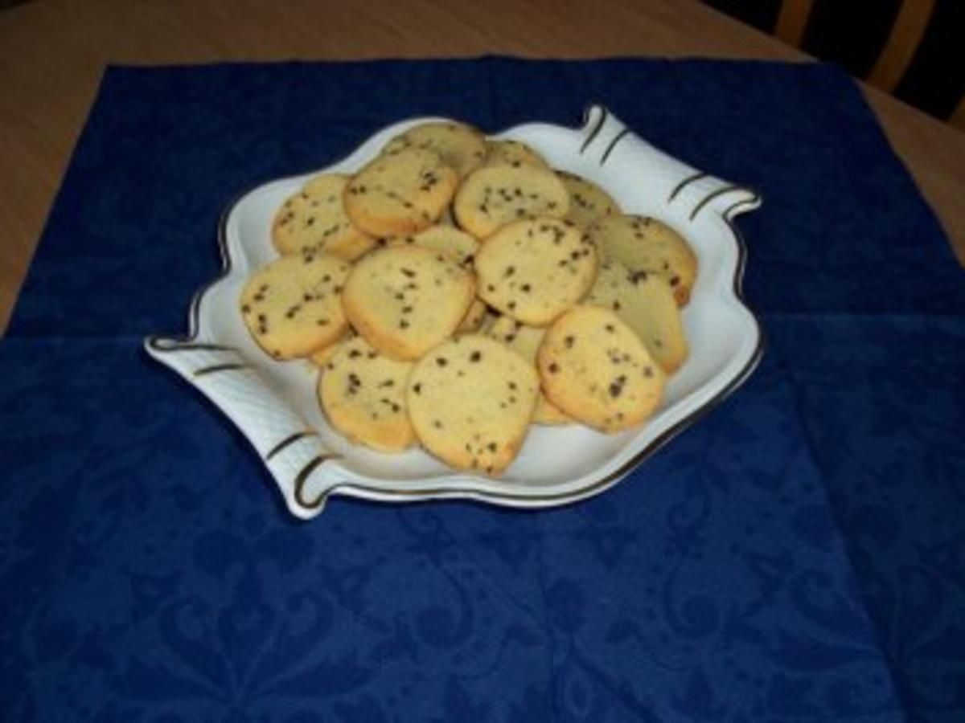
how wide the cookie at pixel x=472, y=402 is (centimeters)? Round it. 6
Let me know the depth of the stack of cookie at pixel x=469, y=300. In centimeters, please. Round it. 58
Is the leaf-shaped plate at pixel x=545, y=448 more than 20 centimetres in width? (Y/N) Y.
